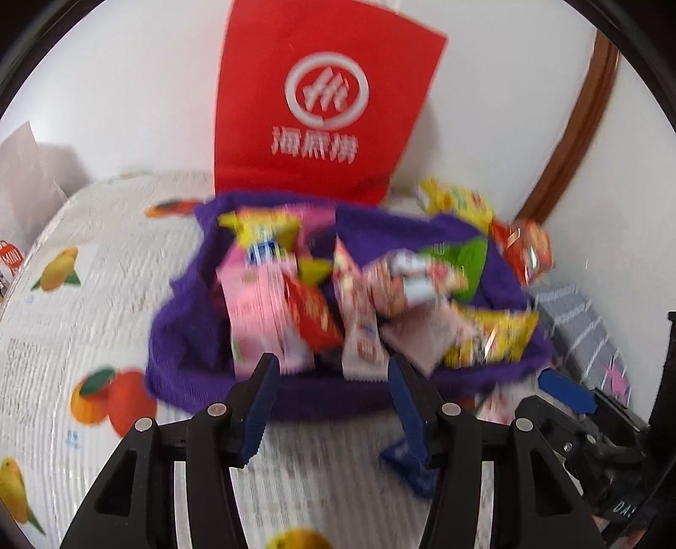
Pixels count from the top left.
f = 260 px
Between the surface at column 439, row 219 and the surface at column 275, row 454, what's the distance? -> 0.340 metres.
Of the two, the surface at column 146, row 191 and the surface at column 416, row 163, which is closest to the camera? -> The surface at column 146, row 191.
Distance of the surface at column 425, row 292 relative to the surface at column 442, row 142? -> 0.362 metres.
I want to know how far the surface at column 439, row 219 is from the camera. -> 0.335 metres.
Find the distance between the surface at column 425, row 292 and the camera. -> 0.179 metres.
distance camera the surface at column 275, row 454 -> 0.135 metres.
Is the surface at column 312, row 368 located more distant from the camera compared to the surface at column 442, row 142? Write 1 for yes and 0 for no. -> 0
